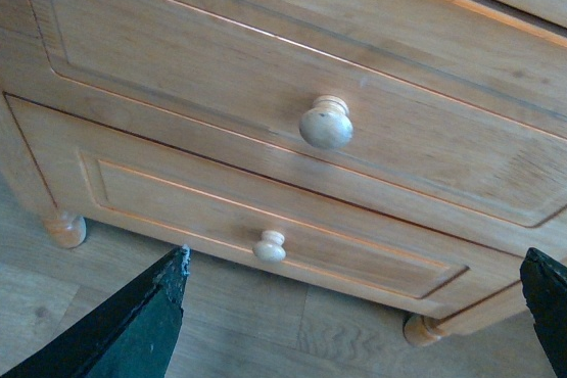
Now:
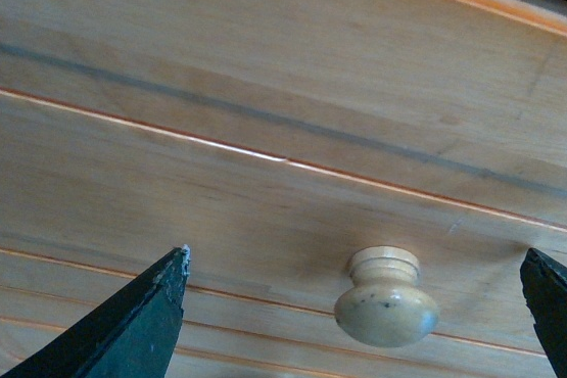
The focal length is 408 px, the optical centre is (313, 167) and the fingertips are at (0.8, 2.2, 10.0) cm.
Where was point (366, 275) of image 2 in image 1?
[316, 105]
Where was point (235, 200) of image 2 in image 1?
[252, 61]
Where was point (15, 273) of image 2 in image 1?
[123, 114]
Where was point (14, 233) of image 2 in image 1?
[131, 82]
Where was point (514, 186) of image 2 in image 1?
[386, 56]
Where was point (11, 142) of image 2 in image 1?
[148, 21]
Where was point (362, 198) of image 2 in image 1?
[314, 61]
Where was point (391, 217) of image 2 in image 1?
[330, 74]
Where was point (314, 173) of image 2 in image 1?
[290, 44]
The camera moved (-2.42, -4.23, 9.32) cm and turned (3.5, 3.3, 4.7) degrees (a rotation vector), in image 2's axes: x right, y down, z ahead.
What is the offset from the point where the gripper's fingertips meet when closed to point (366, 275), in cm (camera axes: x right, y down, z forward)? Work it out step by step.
Same point in image 1: (316, 105)
Lens distortion: small
With the camera's turn undone = (316, 105) rotated by (-3.5, -3.3, -4.7) degrees = (289, 131)
Shift in y = 131 - 275 = -144 px
Pixels from centre = 131 - 167 = -36 px
Depth = (focal length * move down - pixels from centre * move ahead) / shift = (408 * (-4.23) - (-36) * 9.32) / (-144) = (-1725.84 - (-335.52)) / (-144) = -1390.32 / (-144) = 9.7 cm
Right of the camera = (x - centre x) * depth / focal length = (366 - 313) * 9.7 / 408 = 1.3 cm
Down from the camera = (y - centre y) * depth / focal length = (275 - 167) * 9.7 / 408 = 2.6 cm
Offset = (right, down, depth) - fingertips = (1.3, 2.6, 9.7) - (0.8, 2.2, 10.0) = (0.5, 0.4, -0.3) cm
Is that point where the fingertips would close? yes
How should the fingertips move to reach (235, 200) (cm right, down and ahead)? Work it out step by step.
Same point in image 1: (252, 61)
Lens distortion: small
With the camera's turn undone = (252, 61) rotated by (-3.5, -3.3, -4.7) degrees = (221, 92)
Shift in y = 92 - 200 = -108 px
Pixels from centre = 92 - 167 = -75 px
Depth = (focal length * move down - pixels from centre * move ahead) / shift = (408 * (-4.23) - (-75) * 9.32) / (-108) = (-1725.84 - (-699)) / (-108) = -1026.84 / (-108) = 9.5 cm
Right of the camera = (x - centre x) * depth / focal length = (235 - 313) * 9.5 / 408 = -1.8 cm
Down from the camera = (y - centre y) * depth / focal length = (200 - 167) * 9.5 / 408 = 0.8 cm
Offset = (right, down, depth) - fingertips = (-1.8, 0.8, 9.5) - (0.8, 2.2, 10.0) = (-2.6, -1.4, -0.5) cm
Is that point where the fingertips would close? maybe
